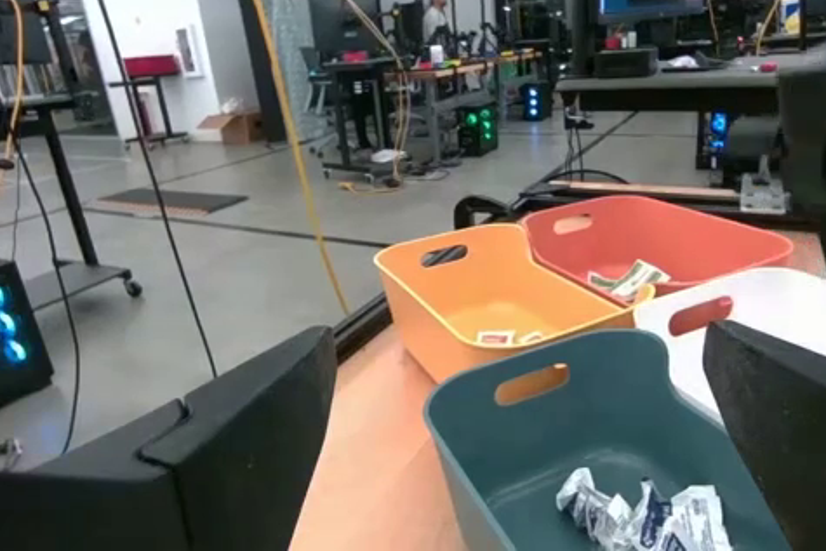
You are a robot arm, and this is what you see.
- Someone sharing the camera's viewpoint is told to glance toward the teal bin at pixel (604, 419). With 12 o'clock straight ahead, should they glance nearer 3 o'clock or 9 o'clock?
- 3 o'clock
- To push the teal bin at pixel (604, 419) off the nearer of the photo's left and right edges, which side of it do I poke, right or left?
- Left
